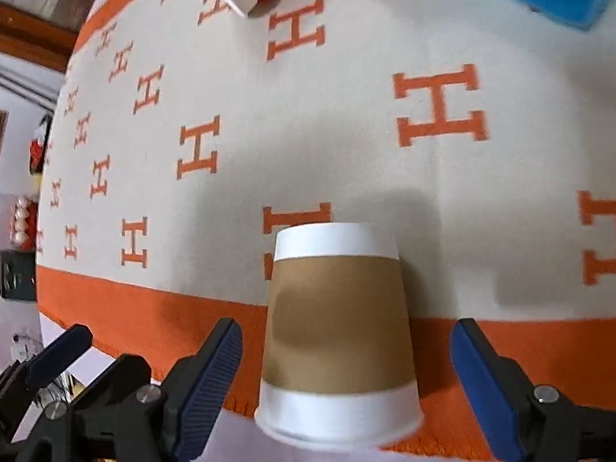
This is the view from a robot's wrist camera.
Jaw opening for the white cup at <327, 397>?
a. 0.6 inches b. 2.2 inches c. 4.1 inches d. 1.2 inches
b
